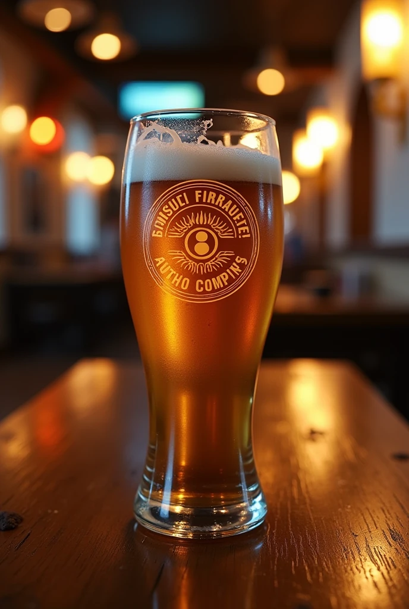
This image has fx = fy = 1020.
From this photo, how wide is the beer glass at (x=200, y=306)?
68 millimetres
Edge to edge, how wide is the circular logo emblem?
57 millimetres
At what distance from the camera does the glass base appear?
484 millimetres
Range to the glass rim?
486 millimetres
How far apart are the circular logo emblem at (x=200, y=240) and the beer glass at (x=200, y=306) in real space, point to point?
32 millimetres
